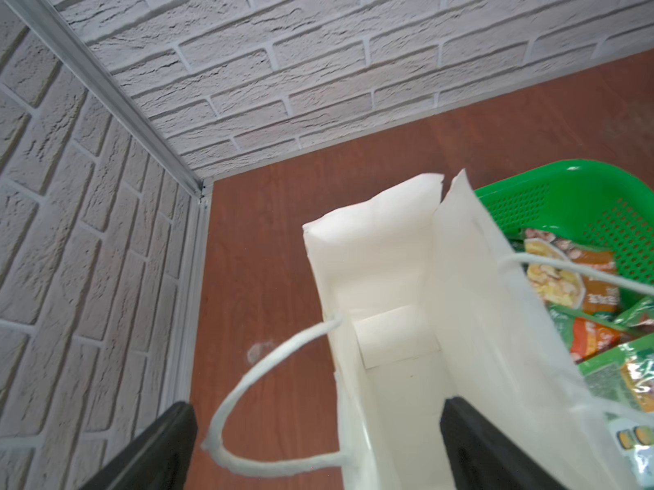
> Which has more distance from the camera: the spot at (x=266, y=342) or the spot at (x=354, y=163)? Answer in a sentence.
Of the pair the spot at (x=354, y=163) and the spot at (x=266, y=342), the one farther out is the spot at (x=354, y=163).
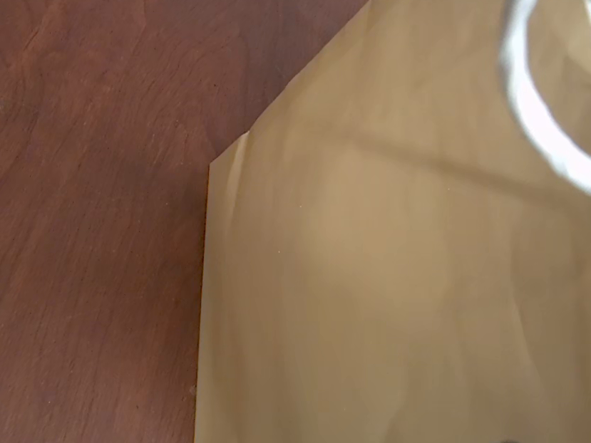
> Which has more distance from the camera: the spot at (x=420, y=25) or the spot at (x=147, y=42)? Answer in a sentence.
Of the pair the spot at (x=147, y=42) and the spot at (x=420, y=25), the one farther out is the spot at (x=147, y=42).
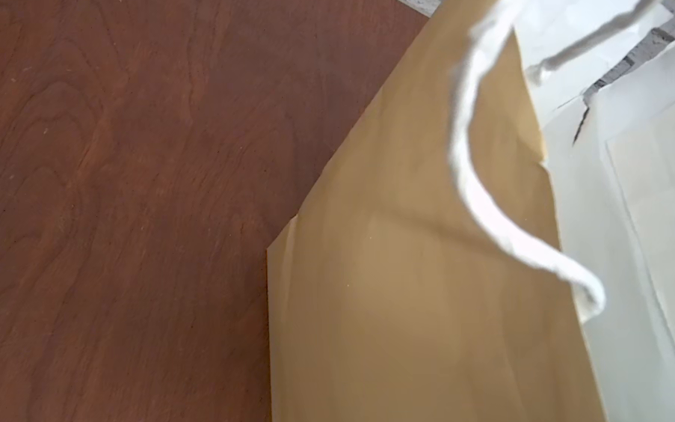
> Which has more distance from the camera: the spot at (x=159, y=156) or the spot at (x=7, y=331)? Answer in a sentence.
Of the pair the spot at (x=7, y=331) and the spot at (x=159, y=156), the one farther out is the spot at (x=159, y=156).
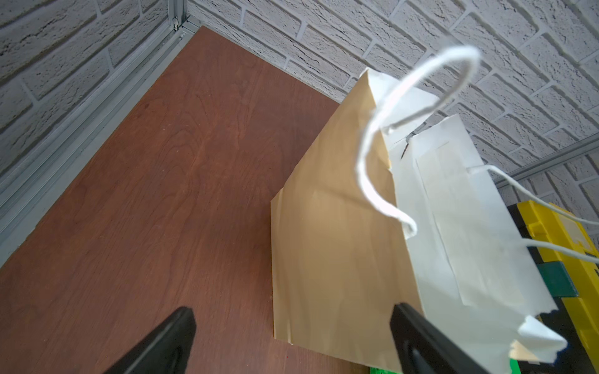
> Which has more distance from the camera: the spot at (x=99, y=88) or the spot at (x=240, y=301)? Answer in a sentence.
Of the pair the spot at (x=240, y=301) and the spot at (x=99, y=88), the one farther out is the spot at (x=99, y=88).
